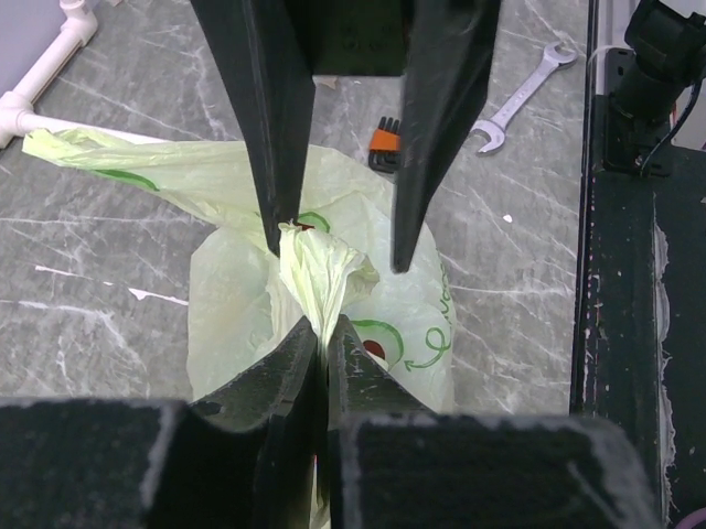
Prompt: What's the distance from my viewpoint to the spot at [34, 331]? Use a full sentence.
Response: The depth of the spot at [34, 331] is 45.8cm.

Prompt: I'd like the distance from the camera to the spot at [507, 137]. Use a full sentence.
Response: The camera sees the spot at [507, 137] at a depth of 55.8cm.

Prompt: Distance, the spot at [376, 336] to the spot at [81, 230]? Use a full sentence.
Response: distance from the spot at [376, 336] to the spot at [81, 230] is roughly 37.7cm

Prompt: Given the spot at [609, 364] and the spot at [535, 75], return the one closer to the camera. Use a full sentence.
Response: Between the spot at [609, 364] and the spot at [535, 75], the lens is nearest to the spot at [609, 364].

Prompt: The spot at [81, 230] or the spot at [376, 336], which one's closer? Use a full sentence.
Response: Between the spot at [376, 336] and the spot at [81, 230], the lens is nearest to the spot at [376, 336].

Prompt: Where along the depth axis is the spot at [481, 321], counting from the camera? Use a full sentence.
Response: Measured from the camera, the spot at [481, 321] is 45.1cm away.

